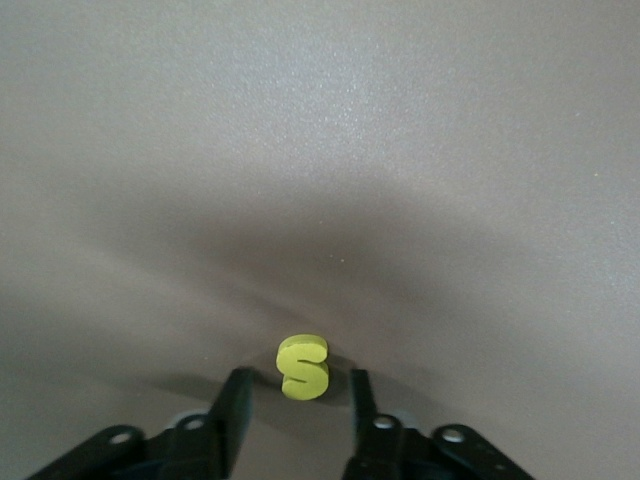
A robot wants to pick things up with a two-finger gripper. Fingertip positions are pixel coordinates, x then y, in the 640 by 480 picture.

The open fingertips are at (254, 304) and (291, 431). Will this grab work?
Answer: No

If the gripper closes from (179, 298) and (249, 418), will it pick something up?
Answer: No

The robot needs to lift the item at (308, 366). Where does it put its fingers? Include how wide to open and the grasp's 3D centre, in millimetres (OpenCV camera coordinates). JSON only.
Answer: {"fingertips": [[252, 372], [355, 357]], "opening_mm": 42, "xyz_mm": [-8, 48, 155]}

